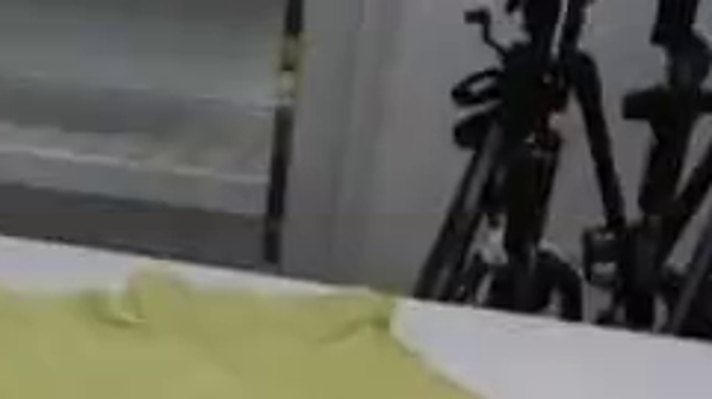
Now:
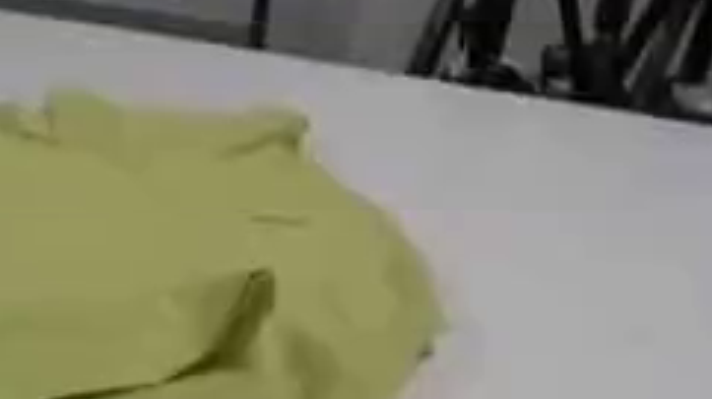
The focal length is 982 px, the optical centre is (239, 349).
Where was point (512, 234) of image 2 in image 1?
out of view
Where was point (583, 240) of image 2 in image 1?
out of view
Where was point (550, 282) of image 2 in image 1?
out of view
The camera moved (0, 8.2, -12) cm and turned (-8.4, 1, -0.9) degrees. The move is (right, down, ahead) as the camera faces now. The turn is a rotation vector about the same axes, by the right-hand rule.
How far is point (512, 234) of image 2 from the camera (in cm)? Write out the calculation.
Same point in image 1: out of view, so can't triangulate
Estimated depth ~ 47.6 cm
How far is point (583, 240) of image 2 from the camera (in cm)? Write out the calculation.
Same point in image 1: out of view, so can't triangulate
Estimated depth ~ 47.6 cm
